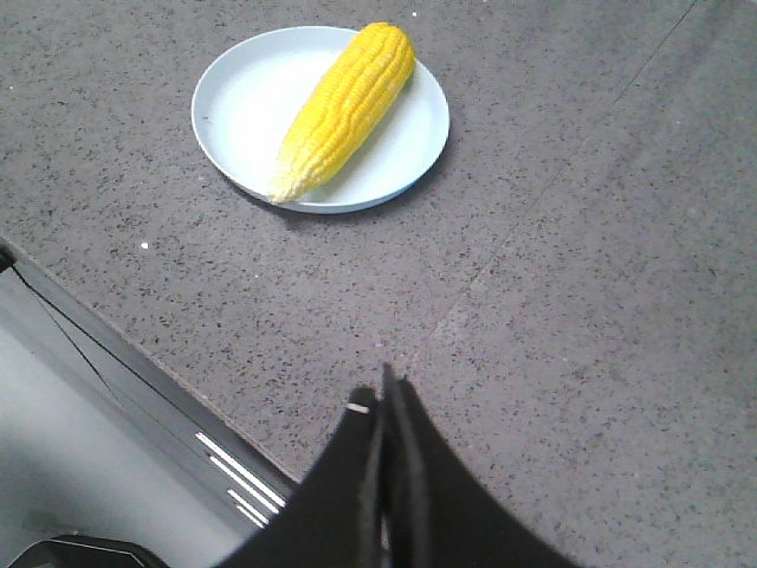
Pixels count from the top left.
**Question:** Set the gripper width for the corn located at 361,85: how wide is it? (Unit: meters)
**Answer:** Approx. 0.047 meters

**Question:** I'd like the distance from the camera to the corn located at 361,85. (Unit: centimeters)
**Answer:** Approx. 40.6 centimeters

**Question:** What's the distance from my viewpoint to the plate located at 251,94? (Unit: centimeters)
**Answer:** Approx. 45.0 centimeters

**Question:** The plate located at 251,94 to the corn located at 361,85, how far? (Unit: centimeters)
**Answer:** Approx. 9.7 centimeters

